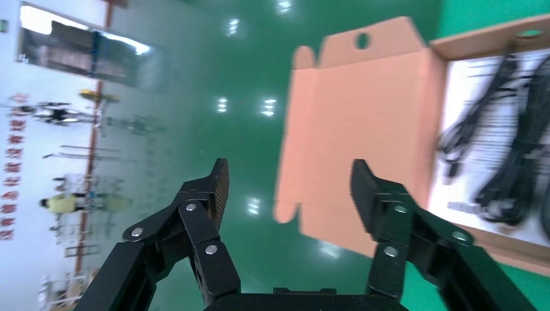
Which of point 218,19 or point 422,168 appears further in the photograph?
point 218,19

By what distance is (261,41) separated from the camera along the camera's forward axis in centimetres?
62.5

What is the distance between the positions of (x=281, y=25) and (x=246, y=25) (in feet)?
0.448

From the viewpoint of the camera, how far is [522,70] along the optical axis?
0.952 ft

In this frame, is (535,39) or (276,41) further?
(276,41)

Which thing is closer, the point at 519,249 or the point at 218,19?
the point at 519,249

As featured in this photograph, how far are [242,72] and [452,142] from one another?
0.485m

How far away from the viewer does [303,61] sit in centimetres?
50.3

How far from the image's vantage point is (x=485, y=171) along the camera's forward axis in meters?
0.313

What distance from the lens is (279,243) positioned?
52.5 cm

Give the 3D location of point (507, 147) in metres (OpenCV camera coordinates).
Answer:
(0.247, -0.012, 0.298)

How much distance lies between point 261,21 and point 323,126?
1.086 feet

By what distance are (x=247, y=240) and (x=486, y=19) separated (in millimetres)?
527

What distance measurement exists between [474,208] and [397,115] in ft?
0.459

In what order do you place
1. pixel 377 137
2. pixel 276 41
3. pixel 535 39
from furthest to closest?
pixel 276 41 → pixel 377 137 → pixel 535 39

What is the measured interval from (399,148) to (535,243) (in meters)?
0.161

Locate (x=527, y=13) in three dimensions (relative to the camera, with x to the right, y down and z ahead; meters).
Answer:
(0.262, -0.151, 0.292)

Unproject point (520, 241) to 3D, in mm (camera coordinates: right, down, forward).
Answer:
(252, 86, 288)

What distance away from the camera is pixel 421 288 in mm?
353

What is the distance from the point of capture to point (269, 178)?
563 millimetres

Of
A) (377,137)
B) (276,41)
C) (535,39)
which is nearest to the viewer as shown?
(535,39)

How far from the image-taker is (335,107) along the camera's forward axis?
0.439 m

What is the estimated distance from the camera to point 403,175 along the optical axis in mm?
347
